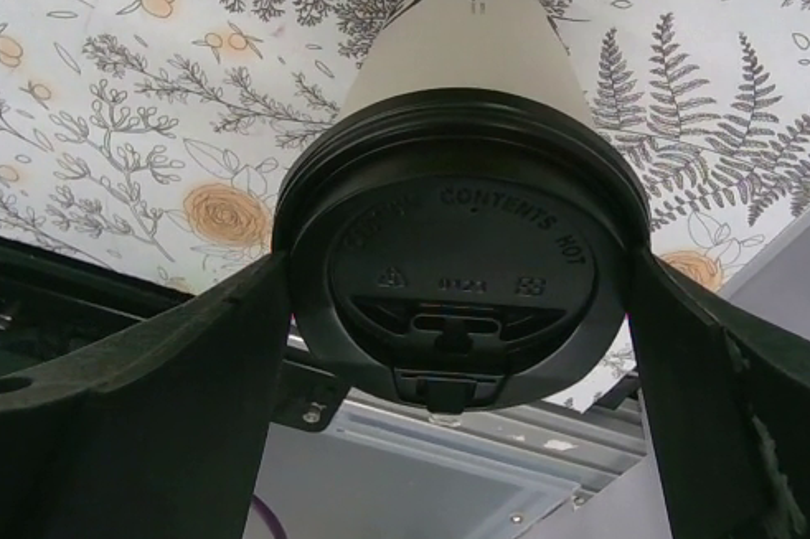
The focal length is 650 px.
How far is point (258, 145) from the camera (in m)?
0.272
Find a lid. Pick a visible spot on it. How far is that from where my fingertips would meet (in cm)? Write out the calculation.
Where the fingertips would meet: pixel (461, 265), depth: about 14.9 cm
Lid: pixel (461, 224), depth: about 13.1 cm
Forward = object depth - fingertip depth = 13.1 - 14.9 = -1.8 cm
Right of the fingertips: about 0.0 cm
Down from the fingertips: about -1.0 cm
Distance = sqrt(forward^2 + right^2 + down^2) = sqrt((-1.8)^2 + 0.0^2 + (-1.0)^2) = 2.1 cm
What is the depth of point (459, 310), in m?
0.146
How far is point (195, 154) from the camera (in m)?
0.276
